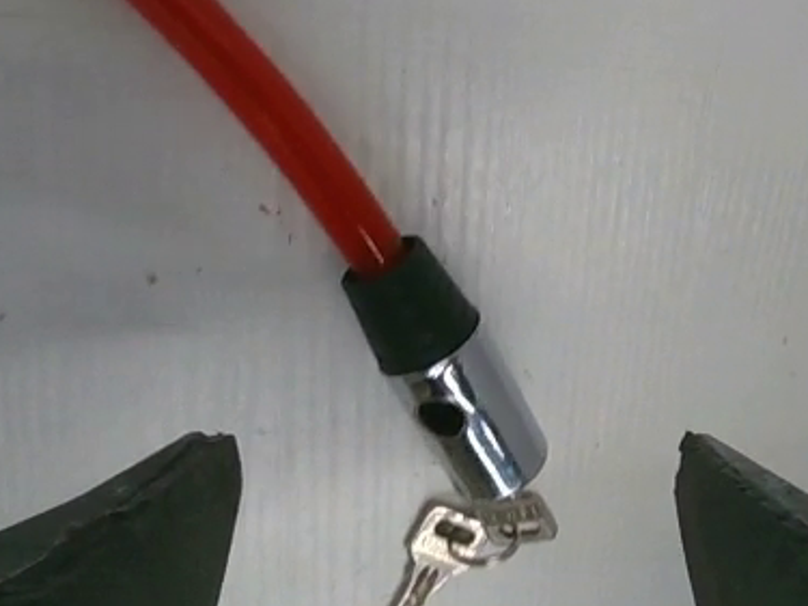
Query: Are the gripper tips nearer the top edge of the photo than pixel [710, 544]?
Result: yes
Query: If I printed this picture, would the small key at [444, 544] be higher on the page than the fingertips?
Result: no
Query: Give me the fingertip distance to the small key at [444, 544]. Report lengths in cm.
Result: approximately 7.5 cm
